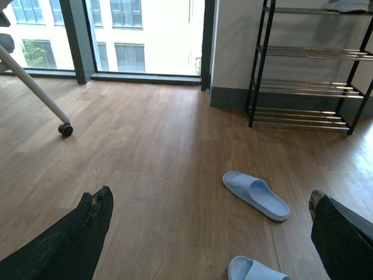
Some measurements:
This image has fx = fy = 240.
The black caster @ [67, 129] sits 111.7 centimetres from the camera.
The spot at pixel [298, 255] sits 61.3 centimetres from the camera.
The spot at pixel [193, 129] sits 117.8 centimetres from the camera.
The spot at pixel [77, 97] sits 154.0 centimetres from the camera.
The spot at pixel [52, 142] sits 107.0 centimetres from the camera.
